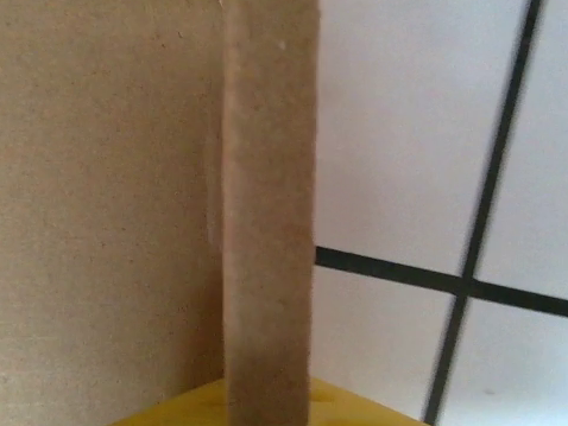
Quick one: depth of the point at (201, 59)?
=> 9.0 cm
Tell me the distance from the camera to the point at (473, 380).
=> 10.4 cm
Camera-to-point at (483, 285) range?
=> 10.3 cm
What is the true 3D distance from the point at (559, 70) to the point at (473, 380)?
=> 6.9 cm
